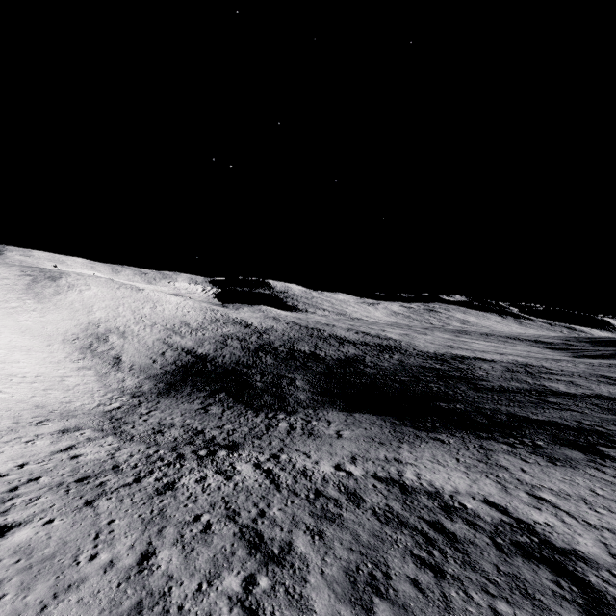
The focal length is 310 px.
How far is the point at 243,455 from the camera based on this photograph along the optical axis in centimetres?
2162

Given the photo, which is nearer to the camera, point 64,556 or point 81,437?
point 64,556

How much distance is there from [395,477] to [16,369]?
48.4 m

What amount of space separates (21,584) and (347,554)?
30.9 ft

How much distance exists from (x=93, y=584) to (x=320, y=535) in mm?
7182

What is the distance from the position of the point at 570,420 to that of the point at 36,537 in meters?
37.0

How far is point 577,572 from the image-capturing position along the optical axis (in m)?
9.83

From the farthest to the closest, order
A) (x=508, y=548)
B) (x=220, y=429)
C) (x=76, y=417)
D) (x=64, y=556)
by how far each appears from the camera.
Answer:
(x=76, y=417) → (x=220, y=429) → (x=508, y=548) → (x=64, y=556)

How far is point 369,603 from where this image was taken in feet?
27.4

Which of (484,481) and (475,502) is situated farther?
(484,481)

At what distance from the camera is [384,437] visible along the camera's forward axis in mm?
25859

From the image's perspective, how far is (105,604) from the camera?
7891 mm

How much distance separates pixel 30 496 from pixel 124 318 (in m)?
68.0

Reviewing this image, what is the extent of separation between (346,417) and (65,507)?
25.3m

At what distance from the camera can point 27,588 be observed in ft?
27.1

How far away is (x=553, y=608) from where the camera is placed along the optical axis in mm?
8352

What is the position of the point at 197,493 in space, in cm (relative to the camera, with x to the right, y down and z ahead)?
(-539, 906, 1506)

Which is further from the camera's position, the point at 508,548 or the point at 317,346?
the point at 317,346

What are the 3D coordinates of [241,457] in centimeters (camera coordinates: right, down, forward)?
(-460, 1029, 2117)

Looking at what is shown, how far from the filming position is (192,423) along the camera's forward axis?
31.0 m

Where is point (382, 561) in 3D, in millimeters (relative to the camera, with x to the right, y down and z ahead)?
(2458, 8357, 10148)

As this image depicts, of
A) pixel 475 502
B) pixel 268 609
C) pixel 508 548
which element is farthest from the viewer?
pixel 475 502

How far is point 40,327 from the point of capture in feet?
186
